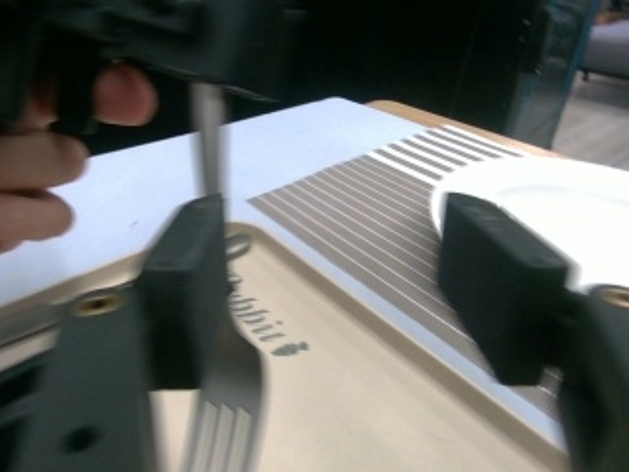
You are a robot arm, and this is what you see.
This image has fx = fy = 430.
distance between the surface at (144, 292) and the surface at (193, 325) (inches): 0.4
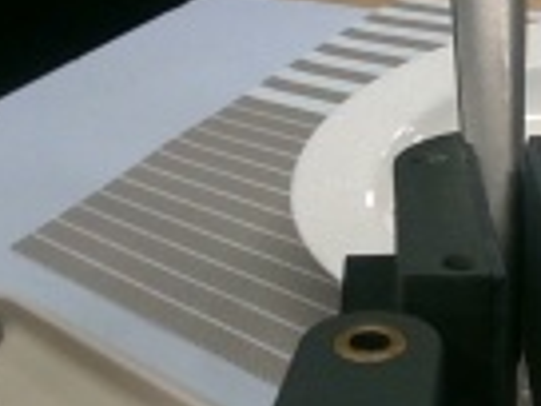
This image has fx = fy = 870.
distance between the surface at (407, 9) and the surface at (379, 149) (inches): 8.7
